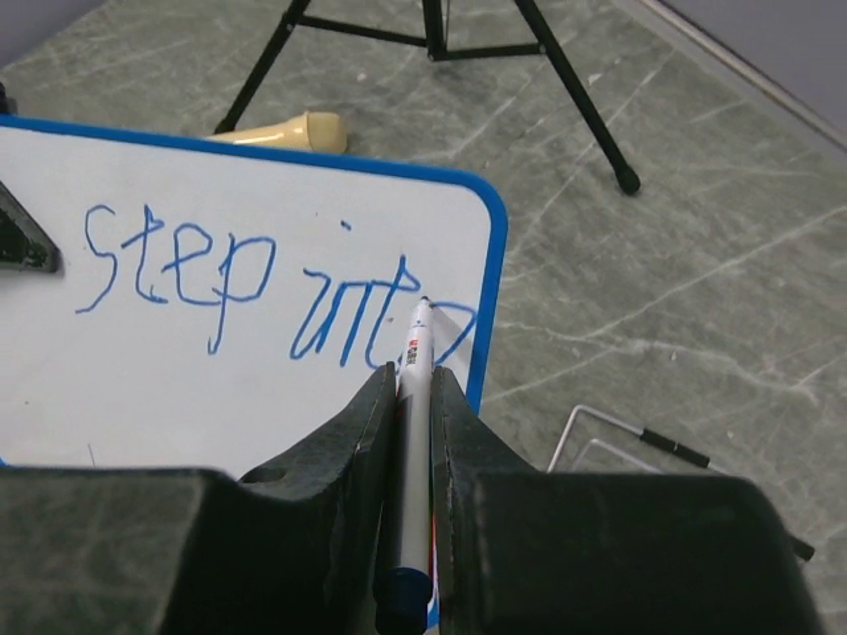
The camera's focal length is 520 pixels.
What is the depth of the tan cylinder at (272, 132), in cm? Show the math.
True span ≈ 12.9 cm
Endpoints: (225, 132), (346, 132)
Span in pixels = 346 − 225 = 121 px
Distance = focal length × true span / span in pixels = 520 × 12.9 / 121 = 55.4 cm
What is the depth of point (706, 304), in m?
0.467
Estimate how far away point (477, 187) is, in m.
0.198
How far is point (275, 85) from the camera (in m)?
0.584
